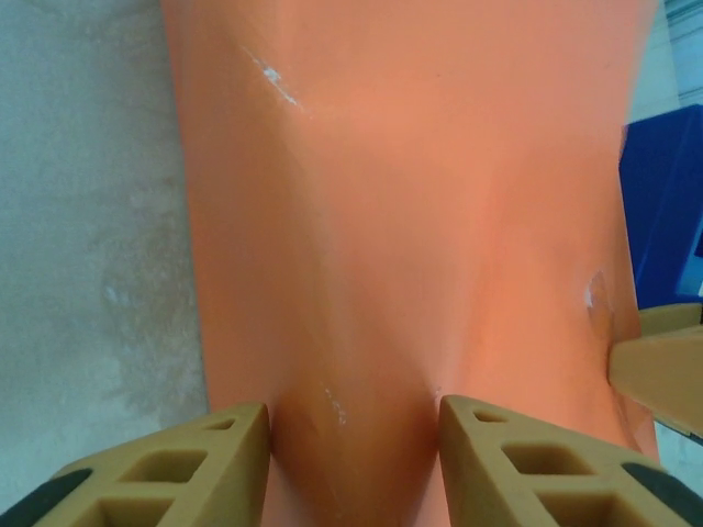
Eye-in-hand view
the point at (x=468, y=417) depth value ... 0.08 meters
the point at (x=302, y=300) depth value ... 0.09 meters
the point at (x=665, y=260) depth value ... 0.29 meters
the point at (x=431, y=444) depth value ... 0.10 meters
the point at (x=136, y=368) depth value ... 0.12 meters
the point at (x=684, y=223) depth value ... 0.29 meters
